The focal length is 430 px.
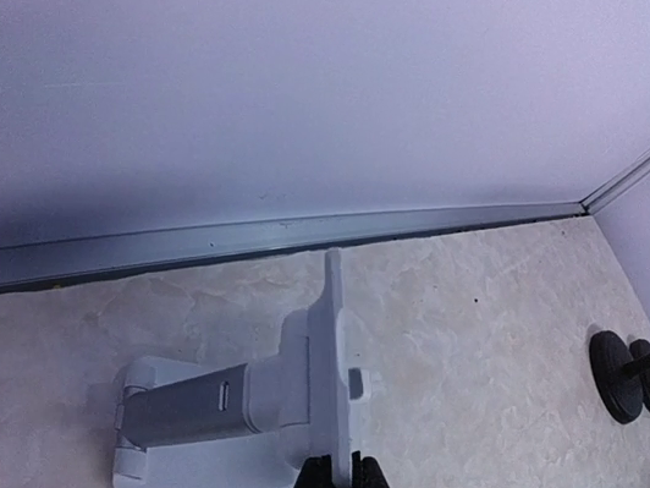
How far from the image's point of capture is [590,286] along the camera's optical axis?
1.597ft

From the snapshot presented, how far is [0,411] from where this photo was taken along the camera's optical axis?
0.130m

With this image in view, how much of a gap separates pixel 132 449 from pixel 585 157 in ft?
1.785

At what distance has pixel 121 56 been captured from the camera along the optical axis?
132mm

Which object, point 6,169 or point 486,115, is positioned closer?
point 6,169

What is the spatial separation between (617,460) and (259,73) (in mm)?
459

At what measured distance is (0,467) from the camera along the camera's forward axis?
0.118m

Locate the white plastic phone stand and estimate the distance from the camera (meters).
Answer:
(225, 412), 0.111 meters

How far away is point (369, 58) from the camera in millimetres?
188

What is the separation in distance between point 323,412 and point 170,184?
156mm

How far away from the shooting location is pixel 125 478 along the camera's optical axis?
138 millimetres

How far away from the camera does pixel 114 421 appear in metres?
0.153

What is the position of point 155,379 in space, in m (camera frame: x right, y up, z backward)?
(-0.071, -0.056, -0.166)

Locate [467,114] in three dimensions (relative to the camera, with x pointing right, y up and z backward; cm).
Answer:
(9.4, 8.7, -26.8)

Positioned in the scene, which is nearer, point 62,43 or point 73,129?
point 62,43

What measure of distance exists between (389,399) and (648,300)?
27.32 inches

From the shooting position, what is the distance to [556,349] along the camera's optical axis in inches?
14.16

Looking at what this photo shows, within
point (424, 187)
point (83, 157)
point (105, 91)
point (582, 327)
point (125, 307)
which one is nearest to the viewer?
point (105, 91)
